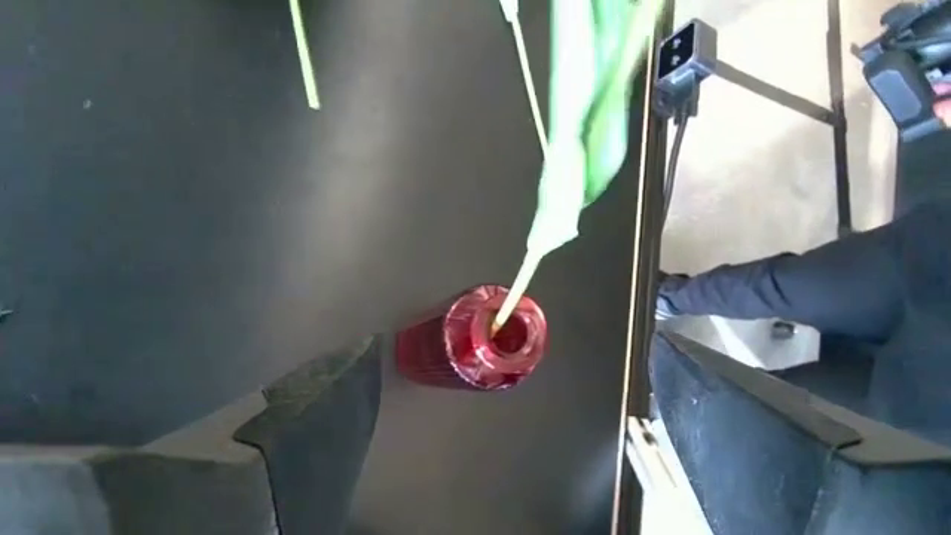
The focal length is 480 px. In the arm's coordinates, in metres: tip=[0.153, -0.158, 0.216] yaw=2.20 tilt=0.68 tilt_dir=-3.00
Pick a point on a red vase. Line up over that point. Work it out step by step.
Red vase: at (450, 355)
Spot straight below the gripper: (372, 376)
Offset right in the picture ~ 0.018 m
Offset up in the picture ~ 0.007 m
Picture right, in the arm's axes = (cos(yaw), sin(yaw)) = (cos(2.20), sin(2.20)) = (-0.589, 0.808)
Picture up, in the arm's axes = (-sin(yaw), cos(yaw)) = (-0.808, -0.589)
Move = offset right * picture right + offset up * picture up = 0.018 * (-0.589, 0.808) + 0.007 * (-0.808, -0.589) = (-0.016, 0.010) m
New position = tip + move = (0.153, -0.158) + (-0.016, 0.010) = (0.137, -0.148) m
Length of the move = sqrt((-0.016)**2 + 0.010**2) = 0.019 m
Already lined up (within 0.02 m)? 0.019 < 0.02, so yes
